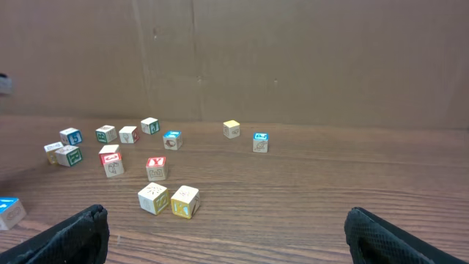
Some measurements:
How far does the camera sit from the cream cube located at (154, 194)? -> About 0.335 m
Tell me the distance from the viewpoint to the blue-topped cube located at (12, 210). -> About 0.326 m
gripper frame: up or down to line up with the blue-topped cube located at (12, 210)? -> Down
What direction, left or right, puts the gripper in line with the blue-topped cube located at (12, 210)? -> Left
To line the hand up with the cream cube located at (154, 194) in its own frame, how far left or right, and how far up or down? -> 0.112 m to the left and 0.150 m down
